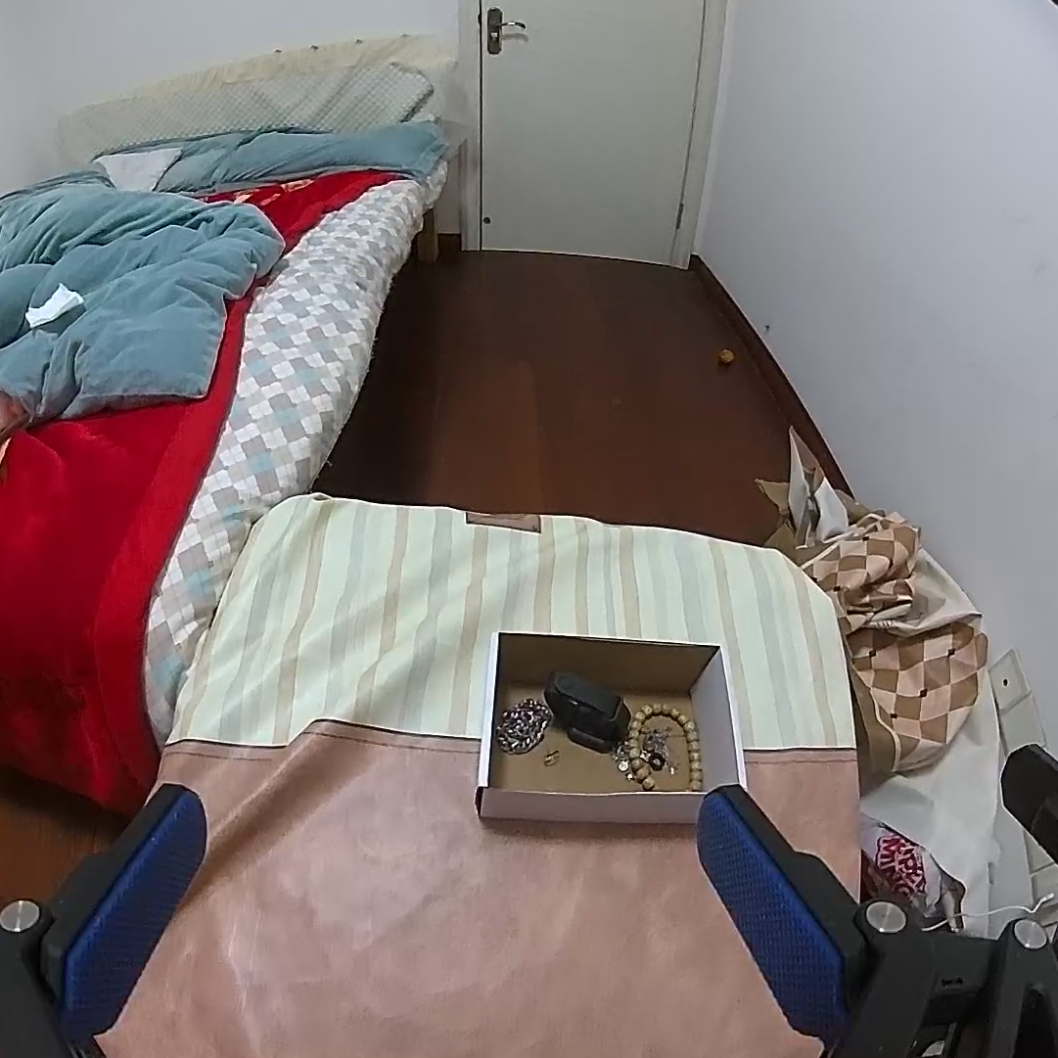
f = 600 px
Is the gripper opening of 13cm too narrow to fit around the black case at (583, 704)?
nope

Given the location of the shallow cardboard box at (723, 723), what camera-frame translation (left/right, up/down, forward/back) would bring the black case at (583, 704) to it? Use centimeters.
10.3 to the right, 1.5 down, 2.2 back

